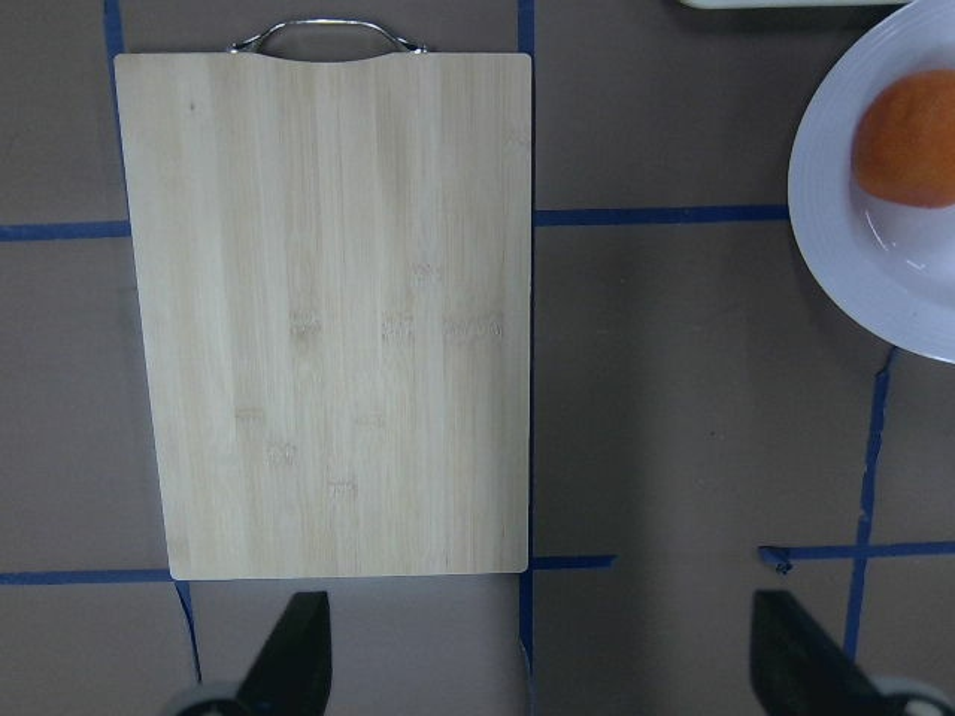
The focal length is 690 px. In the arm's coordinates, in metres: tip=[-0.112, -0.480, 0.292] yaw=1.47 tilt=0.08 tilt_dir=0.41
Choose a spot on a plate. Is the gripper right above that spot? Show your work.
Plate: at (881, 257)
Going straight down, the gripper lands at: (487, 370)
Offset right in the picture: about 0.252 m
Offset up in the picture: about 0.068 m
Picture right, in the arm's axes = (cos(yaw), sin(yaw)) = (cos(1.47), sin(1.47)) = (0.101, 0.995)
Picture up, in the arm's axes = (-sin(yaw), cos(yaw)) = (-0.995, 0.101)
Move = offset right * picture right + offset up * picture up = 0.252 * (0.101, 0.995) + 0.068 * (-0.995, 0.101) = (-0.042, 0.258) m
Goal = tip + move = (-0.112, -0.480) + (-0.042, 0.258) = (-0.154, -0.222) m
Distance to move = sqrt((-0.042)^2 + 0.258^2) = 0.261 m
Lined up (within 0.02 m)? 0.261 >= 0.02, so no
